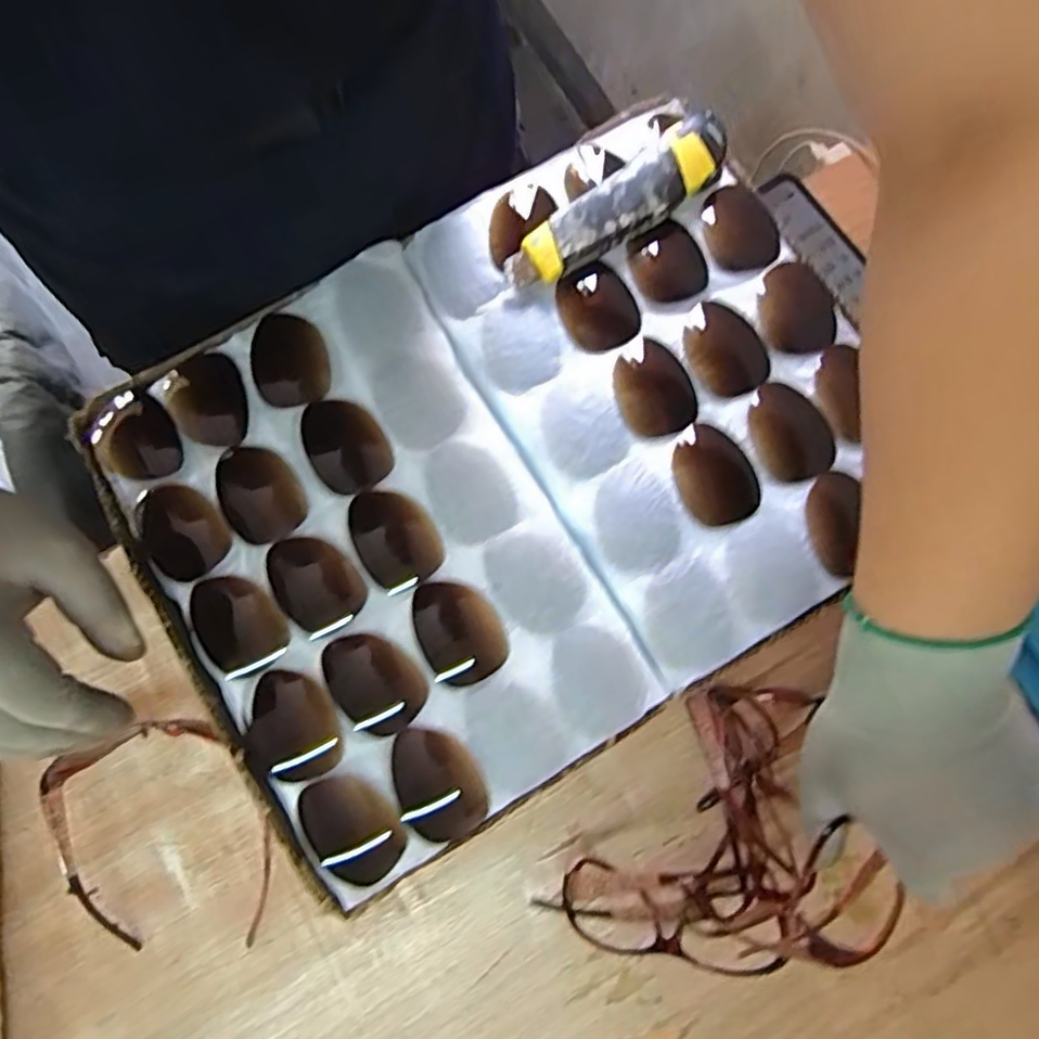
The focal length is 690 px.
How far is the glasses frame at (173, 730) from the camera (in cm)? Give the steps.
Edge pixels: (47, 829), (272, 829)
Real size ≈ 14.9 cm
Size in pixels = 272 - 47 = 225 px
Distance from the camera = focal length × real size / size in pixels = 690 × 14.9 / 225 = 45.7 cm
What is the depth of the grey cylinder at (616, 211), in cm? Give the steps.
Edge pixels: (515, 286), (724, 130)
Real size ≈ 15.6 cm
Size in pixels = √((724 - 515)² + (286 - 130)²) = 261 px
Distance from the camera = focal length × real size / size in pixels = 690 × 15.6 / 261 = 41.2 cm
